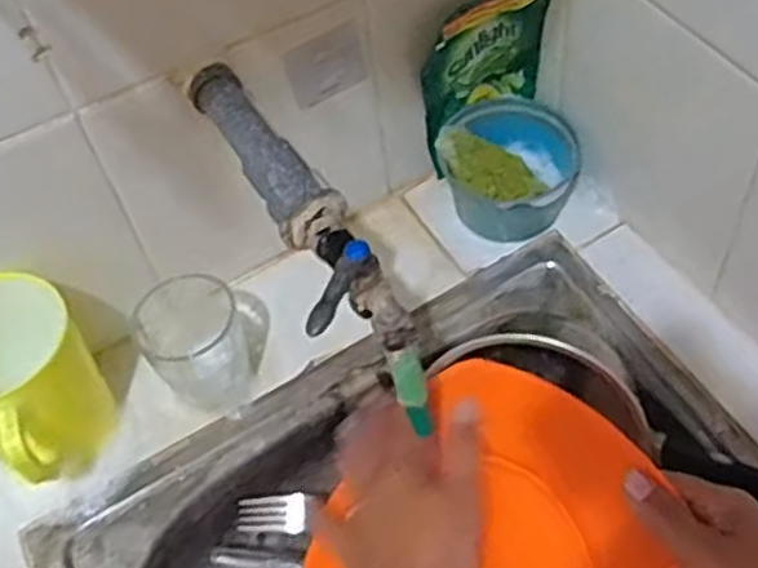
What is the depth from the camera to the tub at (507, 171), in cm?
74.4
